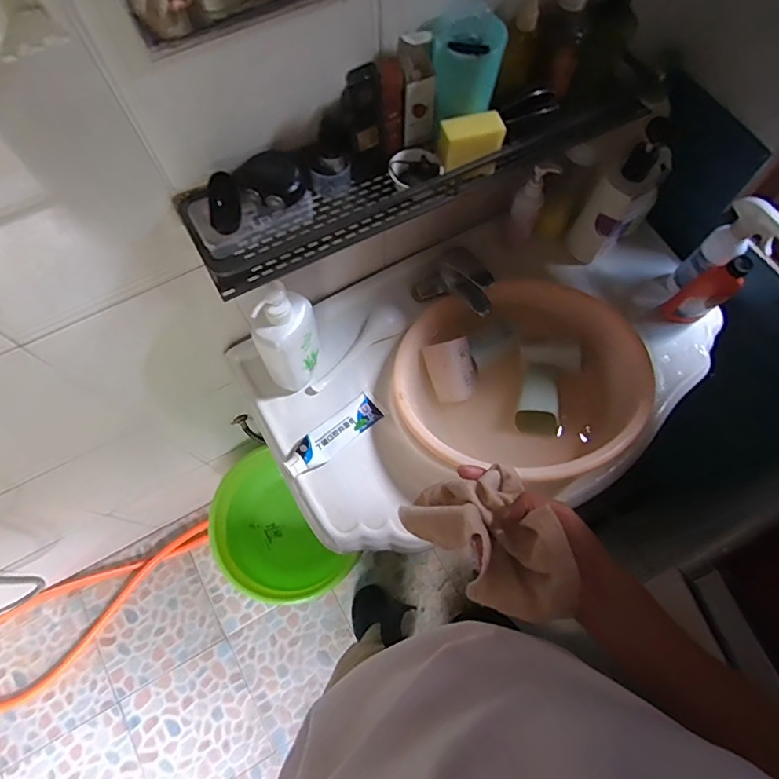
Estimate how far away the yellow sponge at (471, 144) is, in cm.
58.0
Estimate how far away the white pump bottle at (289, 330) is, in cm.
71.6
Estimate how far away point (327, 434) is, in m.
0.761
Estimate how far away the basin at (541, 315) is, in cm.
78.3
